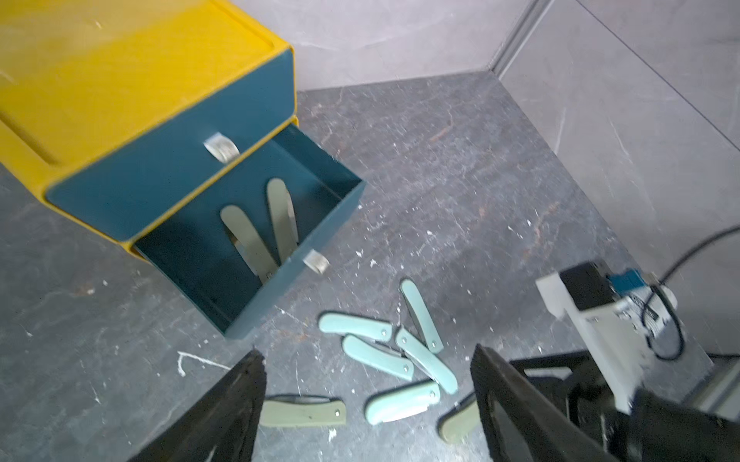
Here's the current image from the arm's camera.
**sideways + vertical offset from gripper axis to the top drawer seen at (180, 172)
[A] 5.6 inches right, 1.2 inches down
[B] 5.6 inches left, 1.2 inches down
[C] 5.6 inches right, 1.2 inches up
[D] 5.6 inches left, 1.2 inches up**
[D] 5.6 inches left, 1.2 inches up

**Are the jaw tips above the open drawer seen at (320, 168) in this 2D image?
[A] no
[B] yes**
[A] no

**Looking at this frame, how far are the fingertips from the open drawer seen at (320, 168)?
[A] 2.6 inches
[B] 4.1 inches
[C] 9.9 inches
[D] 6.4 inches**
[C] 9.9 inches

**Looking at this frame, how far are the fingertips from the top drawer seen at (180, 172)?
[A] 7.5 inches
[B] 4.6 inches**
[A] 7.5 inches

